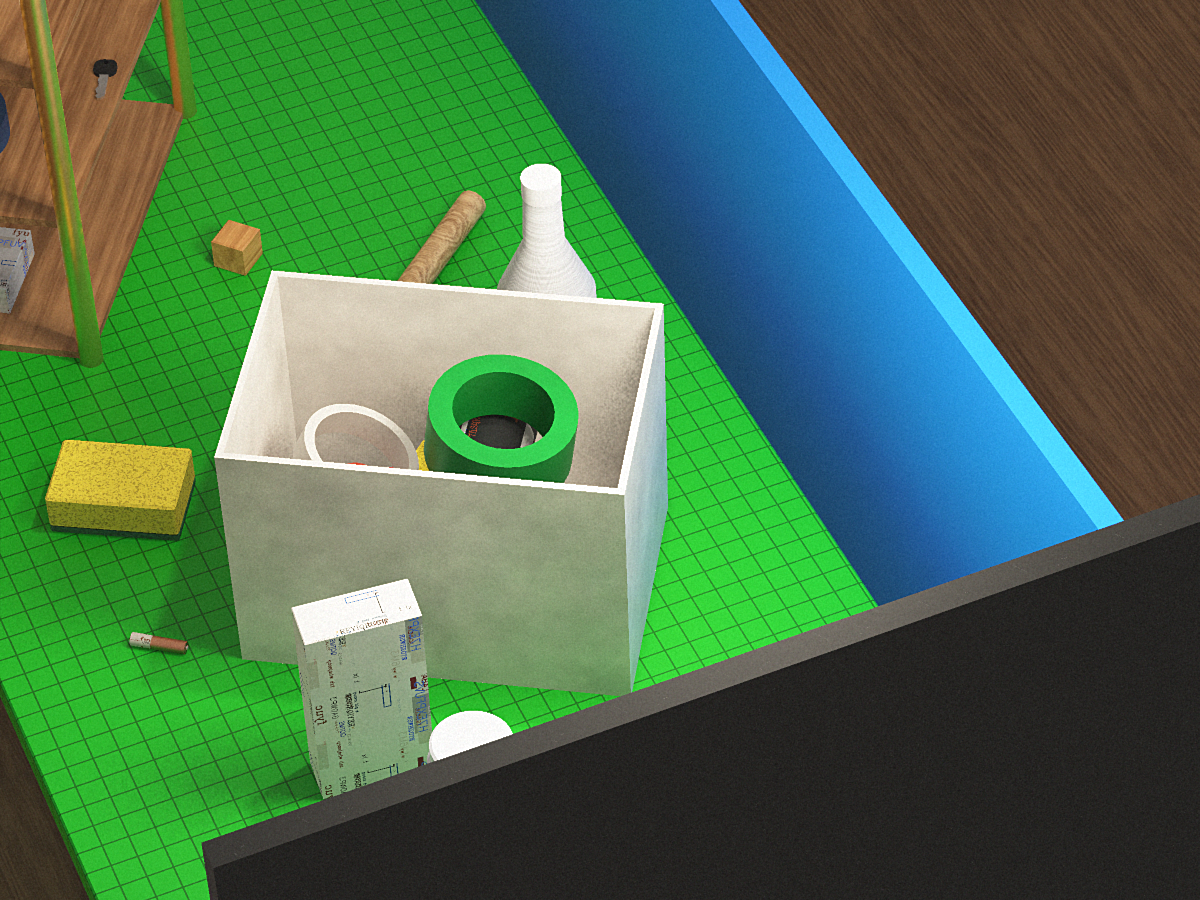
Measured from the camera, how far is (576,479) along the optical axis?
3.12 m

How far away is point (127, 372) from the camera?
3.26 meters

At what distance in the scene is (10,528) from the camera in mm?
3137

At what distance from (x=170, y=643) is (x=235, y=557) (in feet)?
0.40

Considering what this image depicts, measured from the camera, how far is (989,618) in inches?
92.50

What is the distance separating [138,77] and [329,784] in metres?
0.86

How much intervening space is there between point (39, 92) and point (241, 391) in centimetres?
31.4

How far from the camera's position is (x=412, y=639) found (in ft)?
9.33

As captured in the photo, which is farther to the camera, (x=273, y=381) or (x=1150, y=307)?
(x=1150, y=307)

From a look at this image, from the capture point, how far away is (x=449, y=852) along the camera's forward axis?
228.5 cm

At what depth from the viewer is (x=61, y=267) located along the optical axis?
3339 millimetres

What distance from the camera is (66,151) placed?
3.10 metres

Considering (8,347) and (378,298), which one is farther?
(8,347)

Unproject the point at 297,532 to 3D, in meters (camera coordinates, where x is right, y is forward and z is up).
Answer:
(-0.222, 2.921, -0.061)

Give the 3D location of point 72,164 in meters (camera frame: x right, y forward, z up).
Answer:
(-0.426, 3.211, 0.231)

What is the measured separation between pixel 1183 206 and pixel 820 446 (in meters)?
1.35
